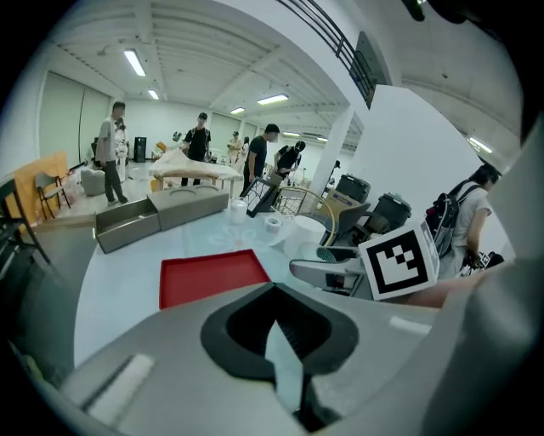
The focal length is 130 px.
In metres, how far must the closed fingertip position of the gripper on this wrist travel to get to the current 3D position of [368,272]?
0.090

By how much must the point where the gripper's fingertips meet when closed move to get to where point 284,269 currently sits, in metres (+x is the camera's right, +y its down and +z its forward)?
(0.018, 0.068, 0.186)

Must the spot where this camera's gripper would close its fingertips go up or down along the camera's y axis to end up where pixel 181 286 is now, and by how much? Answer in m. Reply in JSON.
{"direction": "down", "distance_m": 0.064}

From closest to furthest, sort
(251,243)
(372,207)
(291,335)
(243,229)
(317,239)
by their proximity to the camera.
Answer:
(291,335)
(317,239)
(251,243)
(243,229)
(372,207)

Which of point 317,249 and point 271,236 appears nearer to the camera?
point 317,249

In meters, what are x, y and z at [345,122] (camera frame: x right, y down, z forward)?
(1.300, -1.751, 1.807)

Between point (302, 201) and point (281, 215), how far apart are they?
1996 mm

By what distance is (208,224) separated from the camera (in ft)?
1.189

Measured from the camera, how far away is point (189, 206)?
1.048ft

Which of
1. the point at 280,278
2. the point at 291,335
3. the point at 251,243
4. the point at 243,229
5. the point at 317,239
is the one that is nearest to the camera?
the point at 291,335

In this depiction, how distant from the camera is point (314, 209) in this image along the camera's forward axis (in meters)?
2.647

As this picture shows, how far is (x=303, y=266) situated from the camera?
0.561 ft

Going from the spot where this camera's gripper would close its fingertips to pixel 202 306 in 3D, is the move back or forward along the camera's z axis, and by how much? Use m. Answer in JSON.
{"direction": "back", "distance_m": 0.049}

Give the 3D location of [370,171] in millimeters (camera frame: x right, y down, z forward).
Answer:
(1944, -960, 2135)

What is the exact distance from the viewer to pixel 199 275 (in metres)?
0.213

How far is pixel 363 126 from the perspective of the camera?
2.177 metres

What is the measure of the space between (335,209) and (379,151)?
1614 mm

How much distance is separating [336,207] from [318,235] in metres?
2.005

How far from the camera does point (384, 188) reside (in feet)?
6.262

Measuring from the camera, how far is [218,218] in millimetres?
404

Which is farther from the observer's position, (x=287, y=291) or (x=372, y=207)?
(x=372, y=207)

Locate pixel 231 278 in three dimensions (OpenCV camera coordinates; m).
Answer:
(-0.081, 0.116, 0.230)

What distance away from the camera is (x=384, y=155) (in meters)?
1.887

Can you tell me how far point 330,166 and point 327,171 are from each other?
105 mm

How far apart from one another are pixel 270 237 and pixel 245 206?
12.4cm

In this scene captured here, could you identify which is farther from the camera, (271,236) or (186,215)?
(271,236)

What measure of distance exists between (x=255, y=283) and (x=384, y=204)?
2272 mm
